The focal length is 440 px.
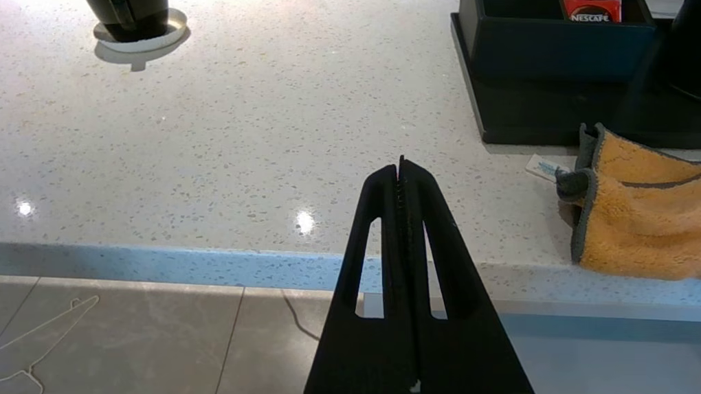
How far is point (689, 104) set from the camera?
1.346 ft

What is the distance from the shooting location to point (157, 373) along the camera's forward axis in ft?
3.687

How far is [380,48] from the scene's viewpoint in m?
0.475

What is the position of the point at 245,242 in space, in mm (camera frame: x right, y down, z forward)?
(-71, 31, 300)

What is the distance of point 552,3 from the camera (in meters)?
0.434

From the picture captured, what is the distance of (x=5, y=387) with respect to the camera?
1106mm

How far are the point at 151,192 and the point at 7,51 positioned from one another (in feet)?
0.985

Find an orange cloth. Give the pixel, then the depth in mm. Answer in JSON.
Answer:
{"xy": [676, 222], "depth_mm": 271}

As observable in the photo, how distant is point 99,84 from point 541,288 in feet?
1.416

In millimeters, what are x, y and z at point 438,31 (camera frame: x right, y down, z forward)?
(100, -188, 501)

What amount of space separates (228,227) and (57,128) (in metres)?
0.202

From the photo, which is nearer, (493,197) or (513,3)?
(493,197)

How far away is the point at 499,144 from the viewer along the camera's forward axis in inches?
14.64

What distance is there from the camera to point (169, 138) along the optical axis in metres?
0.374

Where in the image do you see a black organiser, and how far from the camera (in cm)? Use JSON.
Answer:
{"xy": [550, 22], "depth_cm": 39.9}

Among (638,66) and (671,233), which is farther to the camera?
(638,66)

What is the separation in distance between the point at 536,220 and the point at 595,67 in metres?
0.212

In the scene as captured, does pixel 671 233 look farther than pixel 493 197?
No

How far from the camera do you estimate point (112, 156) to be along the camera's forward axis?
0.361 m
